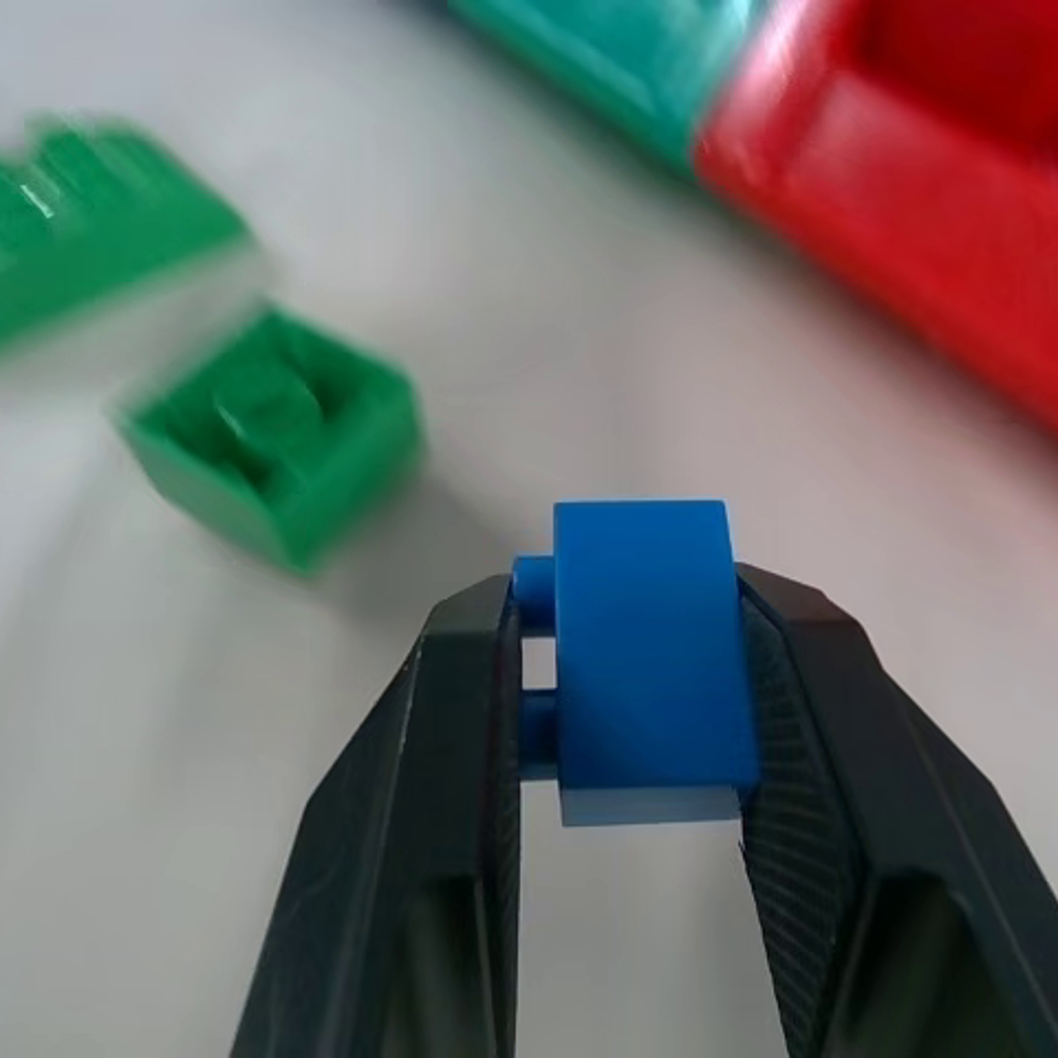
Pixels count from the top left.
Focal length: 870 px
Question: For a two-finger grasp, how wide is the small blue block? I need it in centimetres. Tell me briefly.
Answer: I'd put it at 1.8 cm.

Question: How long is the small blue block at its longest point? I need it in centimetres. Tell me briefly.
Answer: About 3.2 cm, I think.

Question: Checking: how far is the small blue block from my camera right now? I need it in centimetres. Tell me briefly.
Answer: Approximately 8.3 cm.

